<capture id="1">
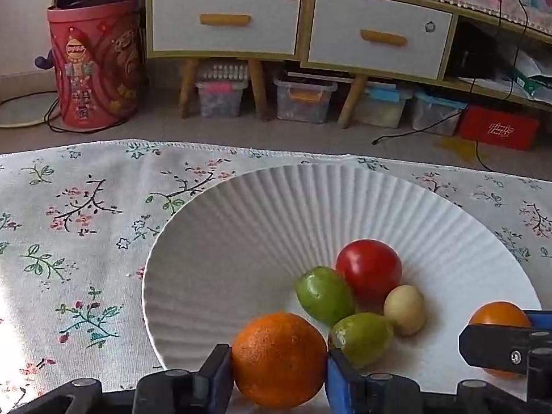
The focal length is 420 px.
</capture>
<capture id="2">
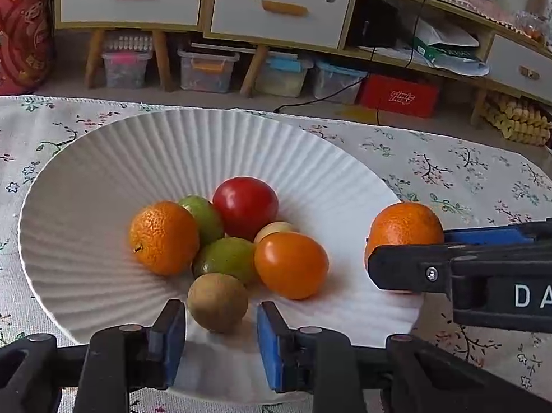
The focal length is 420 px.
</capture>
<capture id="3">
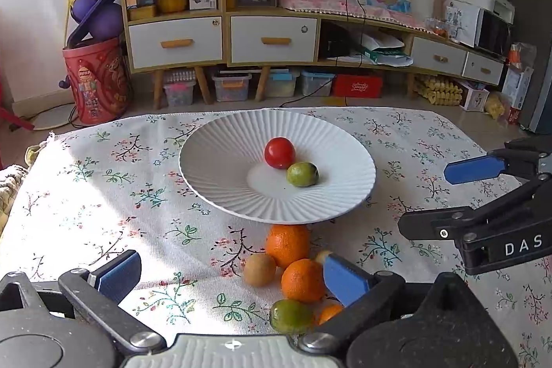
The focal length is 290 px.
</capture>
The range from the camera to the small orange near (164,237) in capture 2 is 0.194 m.
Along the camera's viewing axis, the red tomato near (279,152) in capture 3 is 0.328 m out.
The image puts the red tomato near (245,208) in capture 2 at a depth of 0.230 m.
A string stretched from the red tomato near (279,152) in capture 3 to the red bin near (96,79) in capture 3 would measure 1.011 m.
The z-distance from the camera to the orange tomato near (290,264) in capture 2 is 0.193 m.
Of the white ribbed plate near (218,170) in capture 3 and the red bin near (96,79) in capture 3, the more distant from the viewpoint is the red bin.
